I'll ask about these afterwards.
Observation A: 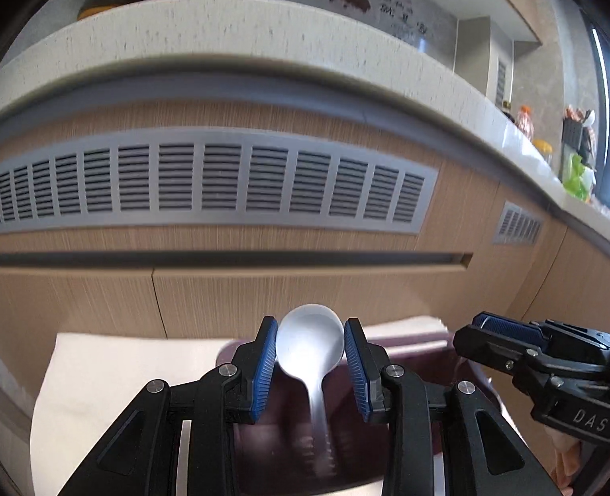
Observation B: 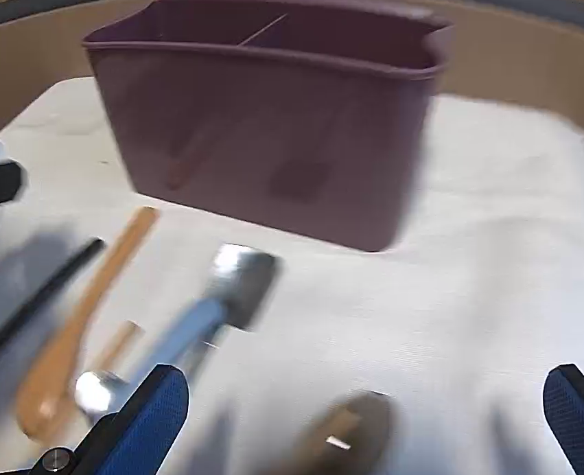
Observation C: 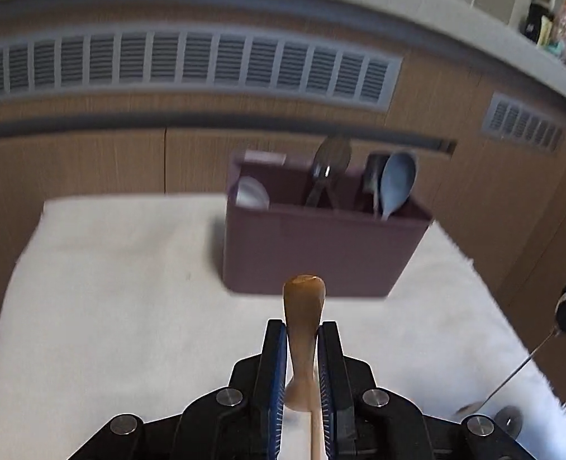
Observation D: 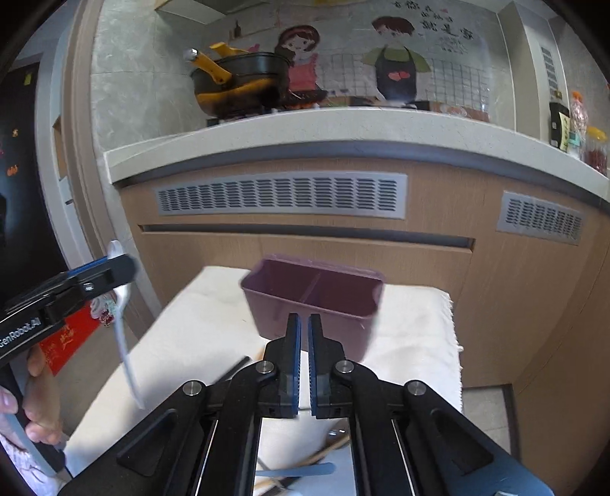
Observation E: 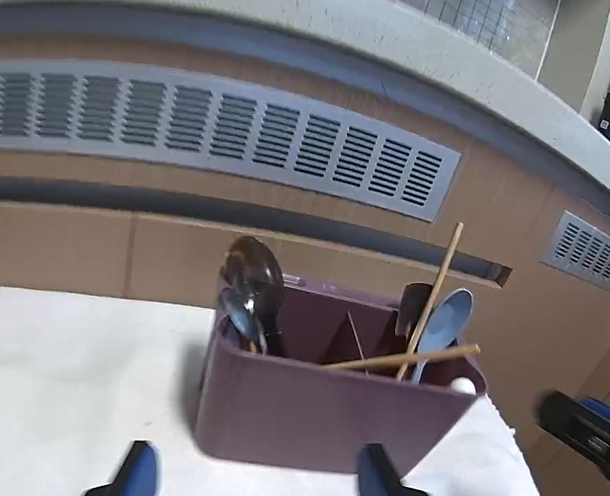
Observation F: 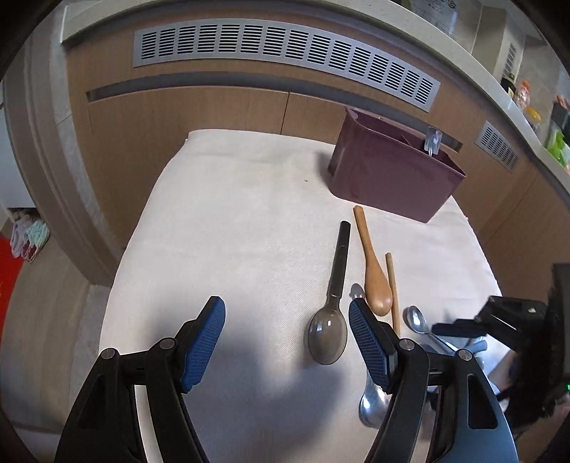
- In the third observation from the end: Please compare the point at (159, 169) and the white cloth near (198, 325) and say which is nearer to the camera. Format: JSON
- {"answer": "white cloth near (198, 325)"}
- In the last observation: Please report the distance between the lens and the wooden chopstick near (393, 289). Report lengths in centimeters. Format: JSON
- {"answer_cm": 21}
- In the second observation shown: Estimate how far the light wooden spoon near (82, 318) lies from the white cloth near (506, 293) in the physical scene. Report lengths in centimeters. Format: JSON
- {"answer_cm": 22}
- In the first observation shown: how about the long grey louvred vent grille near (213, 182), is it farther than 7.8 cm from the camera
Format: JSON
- {"answer": true}
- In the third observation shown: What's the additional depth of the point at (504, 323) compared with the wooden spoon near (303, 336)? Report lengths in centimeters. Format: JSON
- {"answer_cm": 21}
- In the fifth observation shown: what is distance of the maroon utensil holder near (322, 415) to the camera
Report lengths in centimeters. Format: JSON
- {"answer_cm": 24}
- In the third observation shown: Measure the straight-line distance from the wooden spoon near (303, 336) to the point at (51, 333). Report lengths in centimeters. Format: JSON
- {"answer_cm": 25}
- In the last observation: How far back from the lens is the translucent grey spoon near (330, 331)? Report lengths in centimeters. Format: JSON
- {"answer_cm": 16}
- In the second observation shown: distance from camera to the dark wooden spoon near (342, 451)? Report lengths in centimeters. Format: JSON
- {"answer_cm": 15}
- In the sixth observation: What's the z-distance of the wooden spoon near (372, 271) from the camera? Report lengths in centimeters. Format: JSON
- {"answer_cm": 21}
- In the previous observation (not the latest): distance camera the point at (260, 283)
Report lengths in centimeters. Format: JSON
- {"answer_cm": 26}
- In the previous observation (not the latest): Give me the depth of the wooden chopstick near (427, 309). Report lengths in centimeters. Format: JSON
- {"answer_cm": 29}
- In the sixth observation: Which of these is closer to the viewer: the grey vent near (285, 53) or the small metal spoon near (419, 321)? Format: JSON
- {"answer": "small metal spoon"}
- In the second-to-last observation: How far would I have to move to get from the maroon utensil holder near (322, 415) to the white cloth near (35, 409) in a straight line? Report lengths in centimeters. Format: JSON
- {"answer_cm": 20}
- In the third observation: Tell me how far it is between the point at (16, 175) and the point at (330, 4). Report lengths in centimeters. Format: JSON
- {"answer_cm": 45}
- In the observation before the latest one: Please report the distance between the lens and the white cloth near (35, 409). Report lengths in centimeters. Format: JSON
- {"answer_cm": 23}
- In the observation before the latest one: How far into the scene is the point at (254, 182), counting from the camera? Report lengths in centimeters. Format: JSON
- {"answer_cm": 37}
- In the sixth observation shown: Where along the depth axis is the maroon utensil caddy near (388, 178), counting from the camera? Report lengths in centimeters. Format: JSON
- {"answer_cm": 25}
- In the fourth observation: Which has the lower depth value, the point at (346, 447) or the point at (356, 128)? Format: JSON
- {"answer": "point at (346, 447)"}
